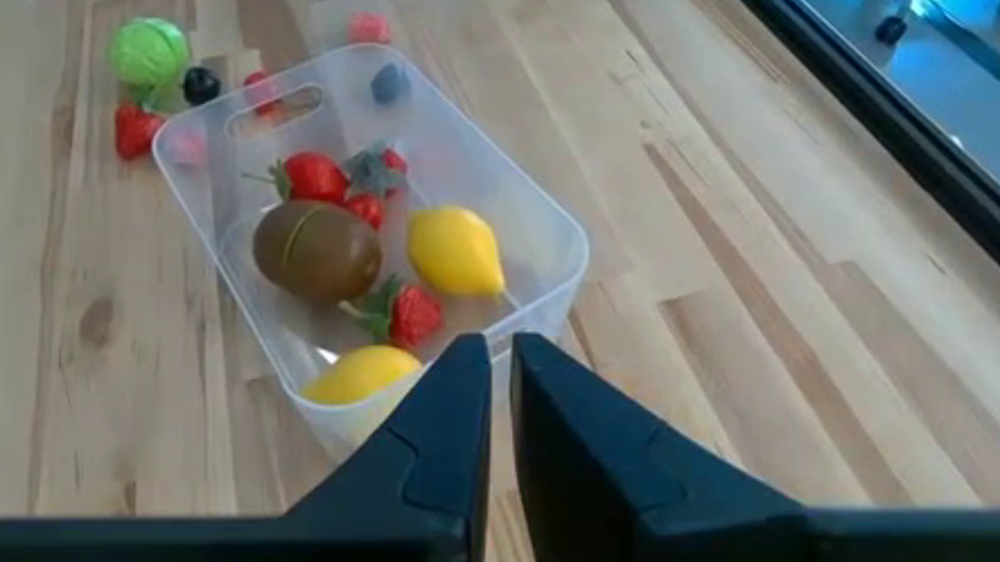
Question: Measure the straight-line distance from the brown oval toy located at <314, 244> to the strawberry located at <138, 125>. Use centimeters. Round it. Answer in a sentence.
Answer: The distance separating the brown oval toy located at <314, 244> and the strawberry located at <138, 125> is roughly 18 cm.

Question: How about the brown oval toy, does it exceed 3 cm across? (yes/no)
Answer: yes

Question: Identify whichever of the strawberry located at <138, 125> and the brown oval toy lies farther from the camera. Answer in a sentence.
Answer: When the strawberry located at <138, 125> and the brown oval toy are compared by camera distance, the farther is the strawberry.

